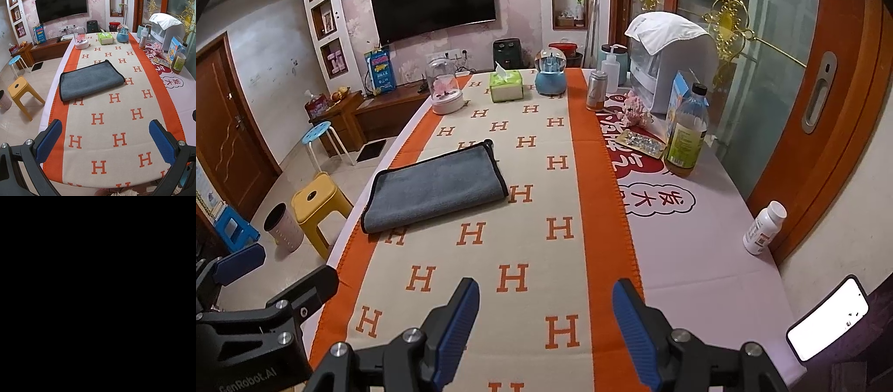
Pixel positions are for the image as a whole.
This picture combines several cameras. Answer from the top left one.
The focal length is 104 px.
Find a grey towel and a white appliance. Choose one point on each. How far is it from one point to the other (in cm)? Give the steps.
Grey towel: at (90, 79), depth ≈ 47.8 cm
White appliance: at (166, 30), depth ≈ 54.8 cm
Gap across the image ≈ 62.3 cm
Depth gap = 54.8 - 47.8 = 7.0 cm
Distance = sqrt(gap across the image^2 + depth gap^2) = sqrt(62.3^2 + 7.0^2) = 62.7 cm
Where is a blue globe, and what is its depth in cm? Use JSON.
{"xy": [122, 35], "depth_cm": 71.8}
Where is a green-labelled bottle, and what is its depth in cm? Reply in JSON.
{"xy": [178, 61], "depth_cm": 46.5}
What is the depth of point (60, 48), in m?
1.86
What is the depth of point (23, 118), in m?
1.15
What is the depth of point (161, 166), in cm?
23.6
